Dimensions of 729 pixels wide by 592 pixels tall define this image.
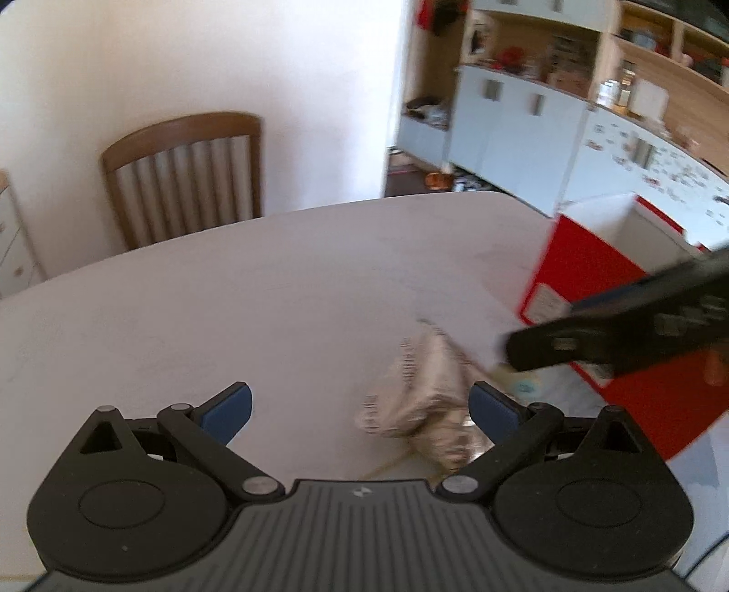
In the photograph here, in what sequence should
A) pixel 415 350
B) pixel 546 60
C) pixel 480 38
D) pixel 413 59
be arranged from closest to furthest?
pixel 415 350 < pixel 546 60 < pixel 480 38 < pixel 413 59

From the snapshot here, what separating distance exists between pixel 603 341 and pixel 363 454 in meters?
0.15

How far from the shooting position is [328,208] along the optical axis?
0.41 metres

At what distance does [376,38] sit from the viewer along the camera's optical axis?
2.878 feet

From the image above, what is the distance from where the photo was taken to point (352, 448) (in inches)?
7.67

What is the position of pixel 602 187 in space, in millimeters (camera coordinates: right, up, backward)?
(1348, 650, -1480)

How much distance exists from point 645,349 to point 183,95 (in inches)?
40.72

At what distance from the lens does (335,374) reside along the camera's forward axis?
23.7 cm

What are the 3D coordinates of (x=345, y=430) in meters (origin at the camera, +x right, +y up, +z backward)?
(-0.010, -0.080, -0.204)

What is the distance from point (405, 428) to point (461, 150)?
8.318ft

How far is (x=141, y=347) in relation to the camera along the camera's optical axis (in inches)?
9.04

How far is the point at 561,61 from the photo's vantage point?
1.54 metres

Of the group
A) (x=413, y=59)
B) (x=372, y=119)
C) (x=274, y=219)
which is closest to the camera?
(x=274, y=219)

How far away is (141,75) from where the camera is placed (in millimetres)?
599

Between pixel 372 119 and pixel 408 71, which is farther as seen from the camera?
pixel 408 71

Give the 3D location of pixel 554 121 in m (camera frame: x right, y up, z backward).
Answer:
(1.145, 1.082, -1.577)

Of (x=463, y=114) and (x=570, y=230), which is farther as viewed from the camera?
(x=463, y=114)

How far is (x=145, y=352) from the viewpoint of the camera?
8.93 inches

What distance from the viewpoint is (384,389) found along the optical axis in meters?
0.19

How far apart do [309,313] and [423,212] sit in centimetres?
23.8

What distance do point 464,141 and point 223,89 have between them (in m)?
1.95

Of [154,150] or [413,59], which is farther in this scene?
[413,59]

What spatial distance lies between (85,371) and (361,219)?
1.101 feet
